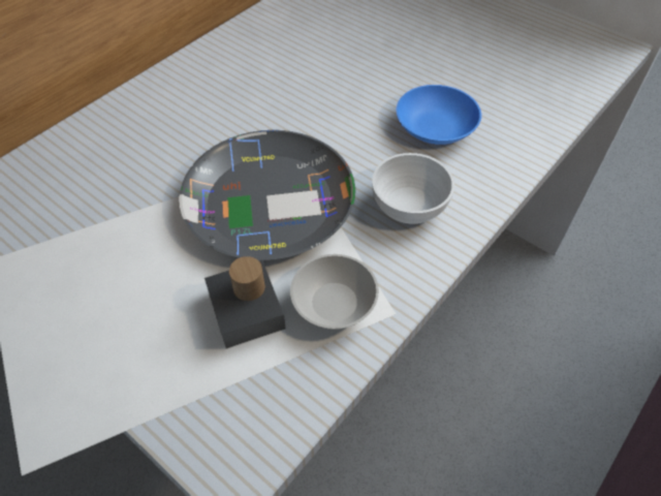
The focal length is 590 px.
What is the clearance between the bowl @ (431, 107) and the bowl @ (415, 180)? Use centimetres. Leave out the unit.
5.1
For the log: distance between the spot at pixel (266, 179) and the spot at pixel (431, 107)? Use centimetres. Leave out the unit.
28.8
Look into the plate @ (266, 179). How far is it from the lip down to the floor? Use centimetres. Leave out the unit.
2.1
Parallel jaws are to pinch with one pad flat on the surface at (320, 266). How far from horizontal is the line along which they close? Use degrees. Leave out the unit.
31
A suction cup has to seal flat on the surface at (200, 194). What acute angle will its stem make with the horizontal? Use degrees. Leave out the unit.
60
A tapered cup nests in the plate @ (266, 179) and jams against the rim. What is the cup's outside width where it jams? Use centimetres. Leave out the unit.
22.8
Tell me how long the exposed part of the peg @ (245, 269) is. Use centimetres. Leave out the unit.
3.7
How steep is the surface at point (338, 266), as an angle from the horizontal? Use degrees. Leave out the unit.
56
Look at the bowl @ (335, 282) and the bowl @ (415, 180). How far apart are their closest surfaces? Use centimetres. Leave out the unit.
8.3
